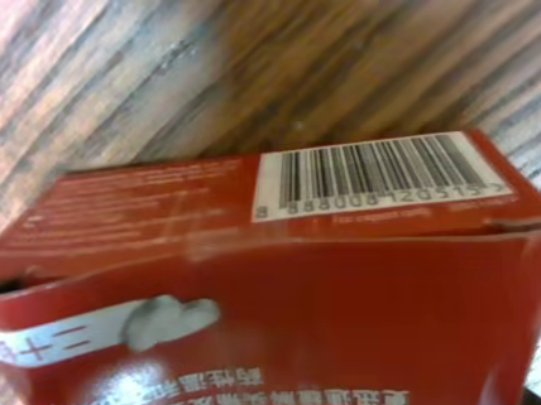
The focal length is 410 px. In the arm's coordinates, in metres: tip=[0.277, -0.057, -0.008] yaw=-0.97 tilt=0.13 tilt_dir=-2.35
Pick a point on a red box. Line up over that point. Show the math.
Red box: at (274, 302)
Where the gripper would land: (293, 367)
Offset right in the picture ≈ -0.002 m
Offset up in the picture ≈ 0.048 m
Picture right, in the arm's axes = (cos(yaw), sin(yaw)) = (cos(-0.97), sin(-0.97)) = (0.565, -0.825)
Picture up, in the arm's axes = (-sin(yaw), cos(yaw)) = (0.825, 0.565)
Move = offset right · picture right + offset up · picture up = -0.002 · (0.565, -0.825) + 0.048 · (0.825, 0.565) = (0.038, 0.029) m
Target = tip + move = (0.277, -0.057) + (0.038, 0.029) = (0.315, -0.028) m
Distance to move = √(0.038² + 0.029²) = 0.048 m
Lined up already (within 0.02 m)? 0.048 ≥ 0.02, so no
